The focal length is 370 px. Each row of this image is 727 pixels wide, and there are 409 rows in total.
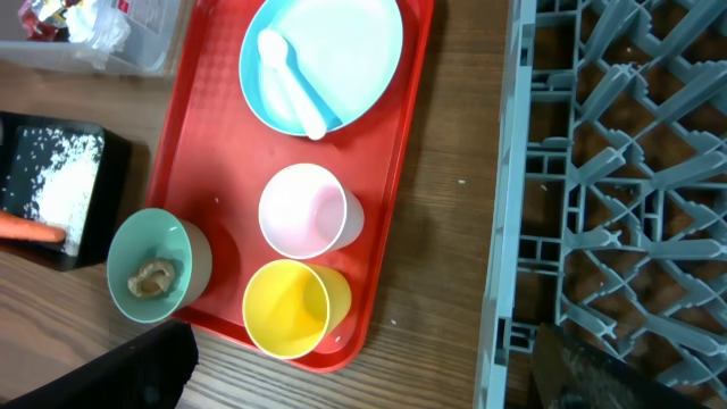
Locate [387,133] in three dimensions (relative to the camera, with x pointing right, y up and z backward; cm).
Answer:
(2.8, 7.0, -36.6)

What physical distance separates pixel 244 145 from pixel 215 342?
22.1cm

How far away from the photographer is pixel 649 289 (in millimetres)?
282

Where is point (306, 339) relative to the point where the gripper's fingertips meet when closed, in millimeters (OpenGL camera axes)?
(-46, -82, -222)

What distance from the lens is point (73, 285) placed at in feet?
1.591

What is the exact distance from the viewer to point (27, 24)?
0.517m

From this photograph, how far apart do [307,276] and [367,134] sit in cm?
15.2

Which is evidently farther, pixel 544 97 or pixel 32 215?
pixel 32 215

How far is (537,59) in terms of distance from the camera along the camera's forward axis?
1.076ft

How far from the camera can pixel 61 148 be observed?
0.520m

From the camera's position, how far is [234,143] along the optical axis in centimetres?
42.5

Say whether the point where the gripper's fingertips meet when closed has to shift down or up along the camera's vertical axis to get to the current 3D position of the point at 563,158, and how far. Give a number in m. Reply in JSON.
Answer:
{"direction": "up", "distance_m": 0.072}

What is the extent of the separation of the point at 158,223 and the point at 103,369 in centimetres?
38.9

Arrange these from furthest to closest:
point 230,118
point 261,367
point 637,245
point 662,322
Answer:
1. point 230,118
2. point 261,367
3. point 637,245
4. point 662,322

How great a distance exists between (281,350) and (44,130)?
52.3cm

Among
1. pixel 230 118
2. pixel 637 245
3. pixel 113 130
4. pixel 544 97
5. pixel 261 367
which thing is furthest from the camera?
pixel 113 130

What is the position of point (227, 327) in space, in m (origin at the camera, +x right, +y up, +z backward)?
(-0.141, -0.133, -0.393)

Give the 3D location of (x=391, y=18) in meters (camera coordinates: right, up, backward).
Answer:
(0.032, 0.185, -0.367)

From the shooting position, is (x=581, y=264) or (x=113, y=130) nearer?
(x=581, y=264)

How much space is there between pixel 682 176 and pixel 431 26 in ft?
0.809

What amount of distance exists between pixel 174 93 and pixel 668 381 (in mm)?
553

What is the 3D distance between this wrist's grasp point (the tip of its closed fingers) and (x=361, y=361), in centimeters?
27.9

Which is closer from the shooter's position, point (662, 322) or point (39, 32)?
point (662, 322)

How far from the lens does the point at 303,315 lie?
0.357 meters

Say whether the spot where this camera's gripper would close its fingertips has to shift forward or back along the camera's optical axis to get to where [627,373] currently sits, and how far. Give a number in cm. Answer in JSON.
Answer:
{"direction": "back", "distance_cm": 2.9}

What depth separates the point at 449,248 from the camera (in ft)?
1.101

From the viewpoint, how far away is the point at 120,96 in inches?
19.60
